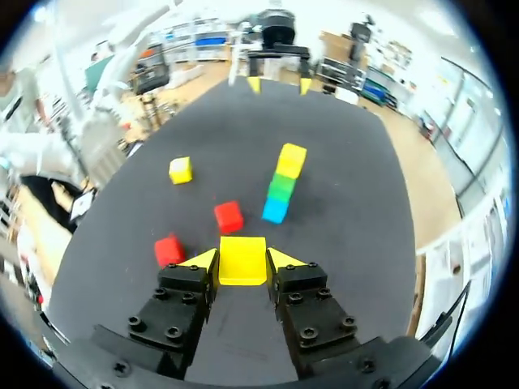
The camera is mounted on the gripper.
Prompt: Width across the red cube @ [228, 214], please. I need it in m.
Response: 0.032m

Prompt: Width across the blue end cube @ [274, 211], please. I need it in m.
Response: 0.031m

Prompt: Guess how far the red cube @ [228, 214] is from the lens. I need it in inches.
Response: 9.0in

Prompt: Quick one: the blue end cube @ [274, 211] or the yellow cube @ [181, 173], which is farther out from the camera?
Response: the yellow cube

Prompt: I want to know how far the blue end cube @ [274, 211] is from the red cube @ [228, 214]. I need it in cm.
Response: 6.4cm

